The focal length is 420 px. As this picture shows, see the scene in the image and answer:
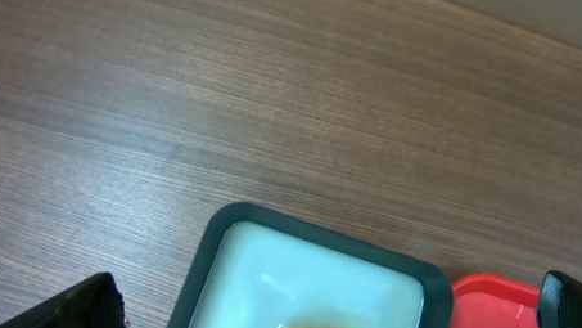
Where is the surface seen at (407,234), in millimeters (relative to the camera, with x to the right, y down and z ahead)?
(101, 60, 352)

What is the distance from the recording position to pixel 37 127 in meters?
0.368

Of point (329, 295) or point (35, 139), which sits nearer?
point (329, 295)

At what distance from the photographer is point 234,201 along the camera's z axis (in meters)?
0.356

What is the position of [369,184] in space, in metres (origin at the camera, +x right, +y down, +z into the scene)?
(0.070, 0.018, 0.364)

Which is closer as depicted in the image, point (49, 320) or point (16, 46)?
point (49, 320)

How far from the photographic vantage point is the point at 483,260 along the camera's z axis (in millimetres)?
347

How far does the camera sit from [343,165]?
14.49 inches

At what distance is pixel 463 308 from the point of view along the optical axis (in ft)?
1.090

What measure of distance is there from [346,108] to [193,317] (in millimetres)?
215

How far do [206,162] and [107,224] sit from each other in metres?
0.090

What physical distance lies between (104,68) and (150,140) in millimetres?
83

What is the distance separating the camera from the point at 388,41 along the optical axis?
16.03 inches

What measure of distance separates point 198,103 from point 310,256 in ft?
0.546

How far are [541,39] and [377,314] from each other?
0.334 metres

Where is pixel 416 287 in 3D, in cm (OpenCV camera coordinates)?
(10.3, 10.0, 33.4)

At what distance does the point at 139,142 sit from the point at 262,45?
14.2cm

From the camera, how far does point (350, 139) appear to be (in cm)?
37.5

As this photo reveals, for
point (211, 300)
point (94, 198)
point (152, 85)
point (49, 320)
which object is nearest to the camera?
point (49, 320)

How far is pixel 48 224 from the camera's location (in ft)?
1.133

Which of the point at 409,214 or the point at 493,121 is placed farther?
the point at 493,121

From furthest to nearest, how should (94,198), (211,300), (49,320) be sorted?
(94,198), (211,300), (49,320)

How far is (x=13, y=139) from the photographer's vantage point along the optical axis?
1.195 ft
